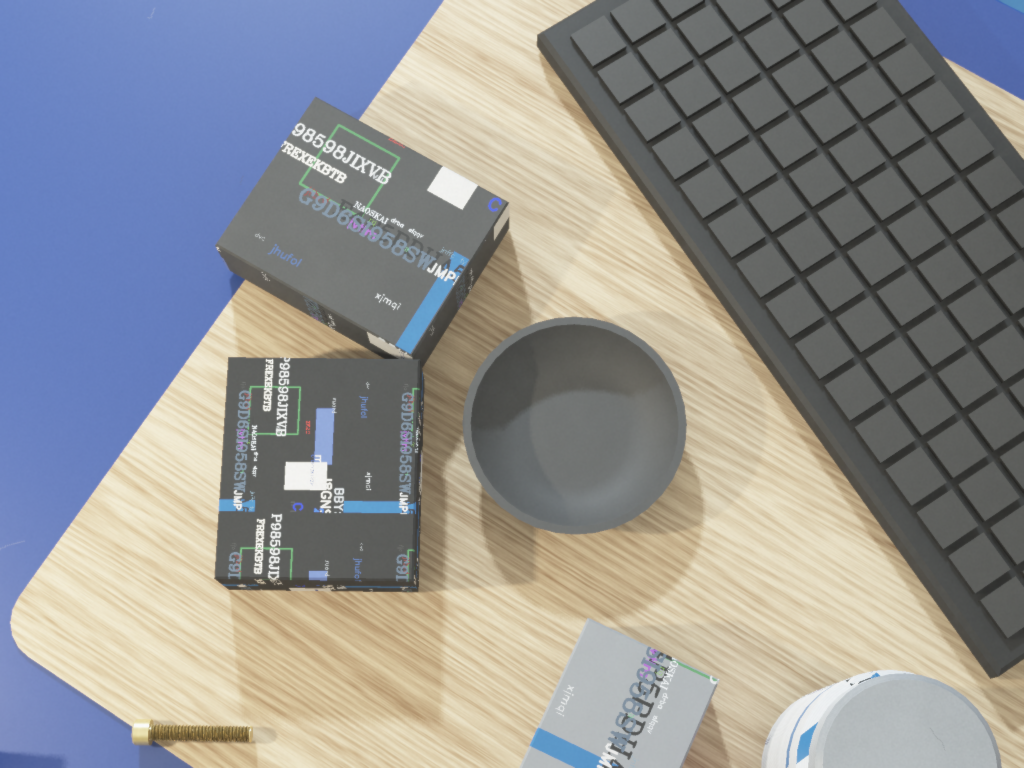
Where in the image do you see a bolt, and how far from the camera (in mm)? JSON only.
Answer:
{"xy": [187, 733], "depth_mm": 558}

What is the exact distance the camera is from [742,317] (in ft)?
1.944

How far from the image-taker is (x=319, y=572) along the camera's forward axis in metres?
0.549

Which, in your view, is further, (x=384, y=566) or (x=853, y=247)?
(x=853, y=247)

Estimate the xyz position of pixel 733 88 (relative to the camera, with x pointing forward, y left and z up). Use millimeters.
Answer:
(612, -87, 116)

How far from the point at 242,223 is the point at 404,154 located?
0.066m

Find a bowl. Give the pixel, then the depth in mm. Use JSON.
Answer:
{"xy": [574, 425], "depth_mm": 590}

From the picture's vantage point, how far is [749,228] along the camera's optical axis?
59.7 centimetres

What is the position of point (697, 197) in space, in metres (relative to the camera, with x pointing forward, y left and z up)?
(0.600, -0.071, 0.072)

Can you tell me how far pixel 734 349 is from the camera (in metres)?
0.602

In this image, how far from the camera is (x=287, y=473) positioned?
558mm

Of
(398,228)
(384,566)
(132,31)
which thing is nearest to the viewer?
(384,566)

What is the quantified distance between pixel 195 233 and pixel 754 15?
0.779 feet

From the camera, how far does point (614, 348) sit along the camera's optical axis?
589mm

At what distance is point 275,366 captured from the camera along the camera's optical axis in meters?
0.568

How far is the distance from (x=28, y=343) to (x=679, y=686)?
281 millimetres

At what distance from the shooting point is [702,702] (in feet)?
1.749

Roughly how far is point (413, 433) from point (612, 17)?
190mm

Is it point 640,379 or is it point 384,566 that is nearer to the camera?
point 384,566
